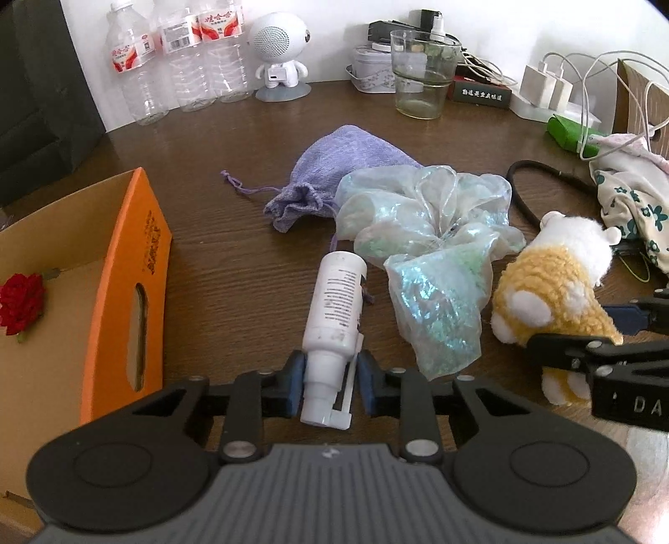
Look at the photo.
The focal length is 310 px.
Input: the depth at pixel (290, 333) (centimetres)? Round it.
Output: Roughly 19 cm.
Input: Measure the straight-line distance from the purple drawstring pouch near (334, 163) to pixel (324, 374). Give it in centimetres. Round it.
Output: Roughly 15 cm.
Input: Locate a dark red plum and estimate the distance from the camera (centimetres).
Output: Dark red plum not visible.
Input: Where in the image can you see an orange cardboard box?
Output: (125, 293)
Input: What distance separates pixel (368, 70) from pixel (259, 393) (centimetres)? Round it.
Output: Roughly 44 cm.
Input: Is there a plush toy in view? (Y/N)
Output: Y.
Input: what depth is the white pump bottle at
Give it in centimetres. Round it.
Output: Roughly 16 cm.
